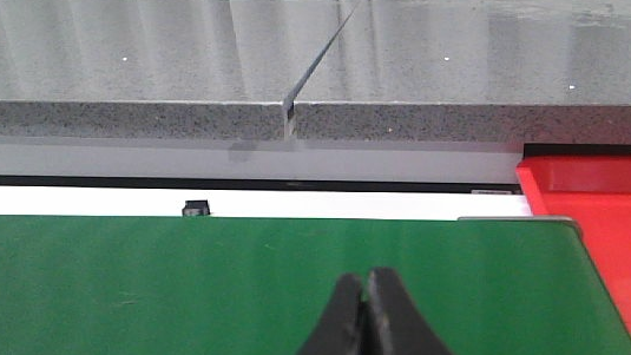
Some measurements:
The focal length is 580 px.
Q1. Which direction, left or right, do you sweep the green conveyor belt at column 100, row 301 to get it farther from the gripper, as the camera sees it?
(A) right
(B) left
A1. B

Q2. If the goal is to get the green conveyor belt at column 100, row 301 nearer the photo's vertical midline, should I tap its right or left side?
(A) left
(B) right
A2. A

